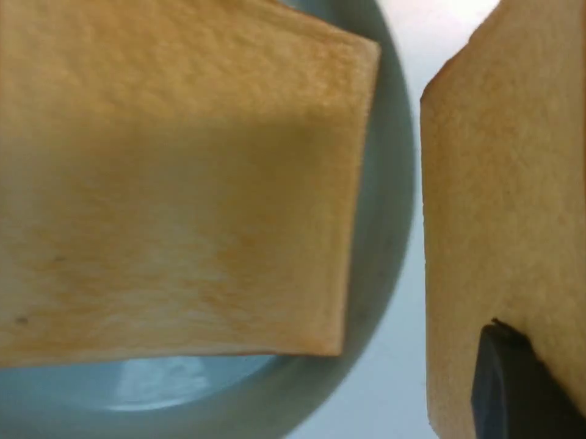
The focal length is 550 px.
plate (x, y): [389, 243]
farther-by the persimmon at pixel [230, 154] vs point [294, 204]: Persimmon not visible.
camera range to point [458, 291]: 14.0 centimeters.
